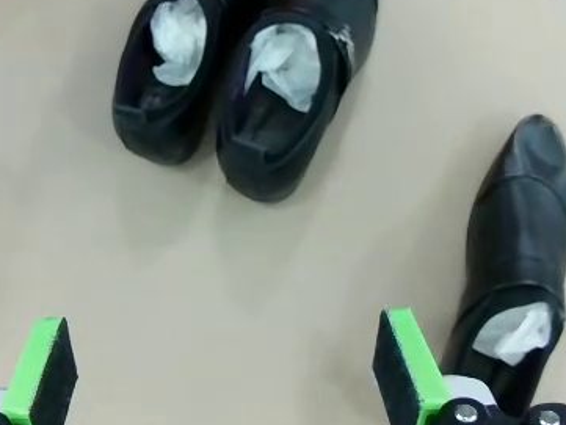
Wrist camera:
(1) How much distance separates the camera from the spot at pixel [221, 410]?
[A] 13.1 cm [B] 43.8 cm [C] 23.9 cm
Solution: [B]
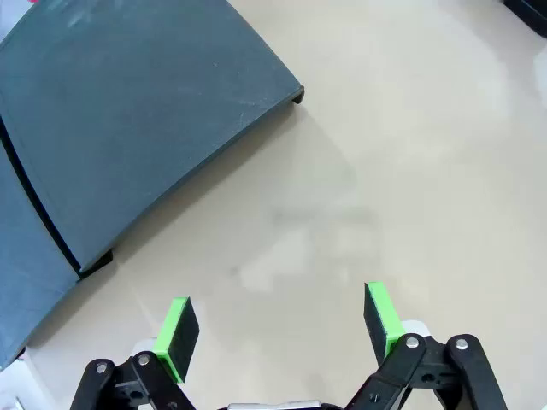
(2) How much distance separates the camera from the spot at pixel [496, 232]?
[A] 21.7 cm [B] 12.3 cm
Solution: [A]
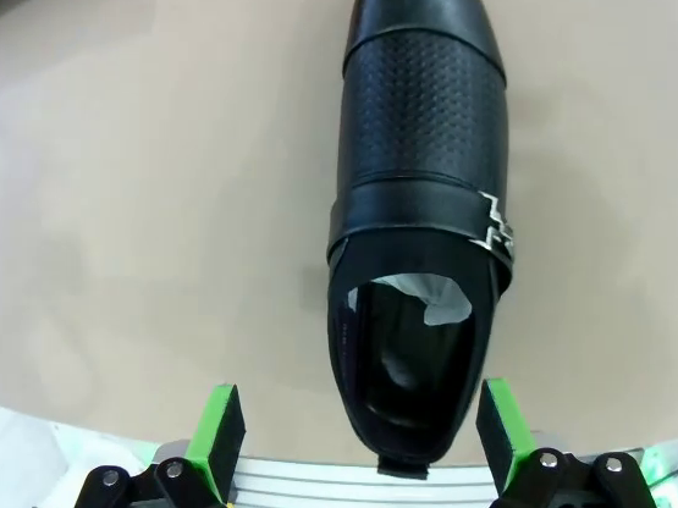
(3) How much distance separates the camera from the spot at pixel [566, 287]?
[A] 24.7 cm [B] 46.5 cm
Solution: [A]
